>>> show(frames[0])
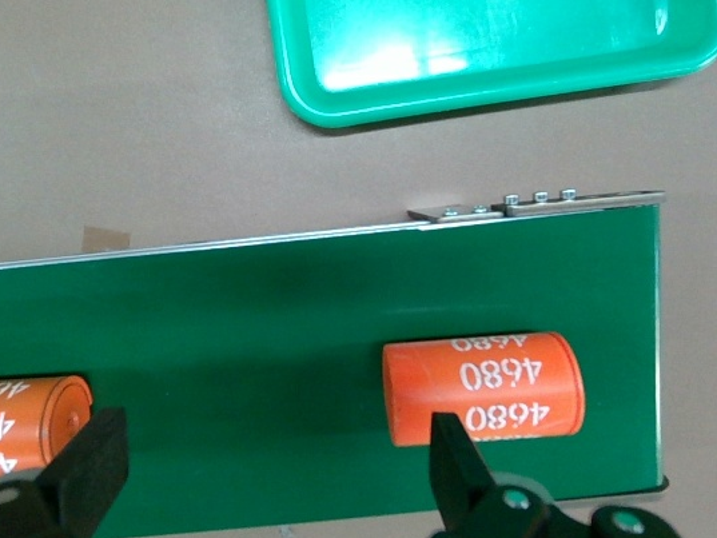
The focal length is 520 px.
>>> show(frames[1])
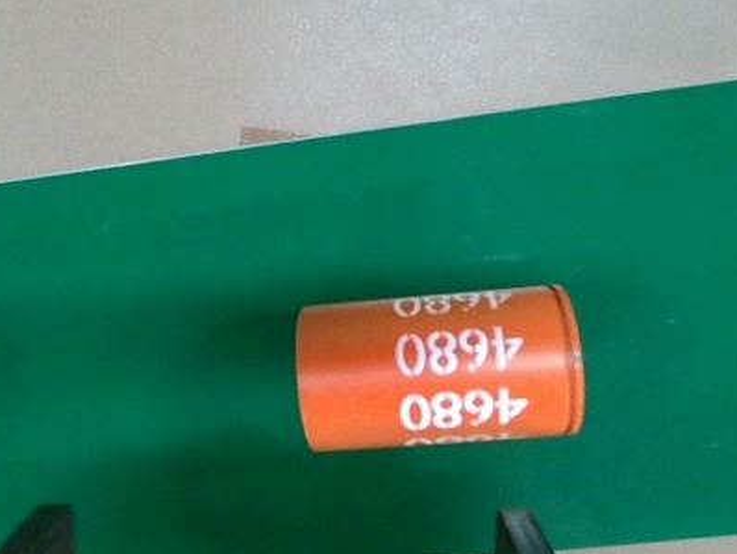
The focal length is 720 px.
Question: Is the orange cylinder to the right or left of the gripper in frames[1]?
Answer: Right

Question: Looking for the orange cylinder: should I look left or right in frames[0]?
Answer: Right

